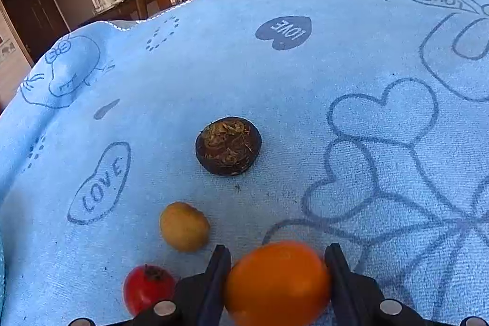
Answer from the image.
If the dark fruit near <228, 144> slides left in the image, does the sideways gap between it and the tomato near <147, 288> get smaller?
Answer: yes
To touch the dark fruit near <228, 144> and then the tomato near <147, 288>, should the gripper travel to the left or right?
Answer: left
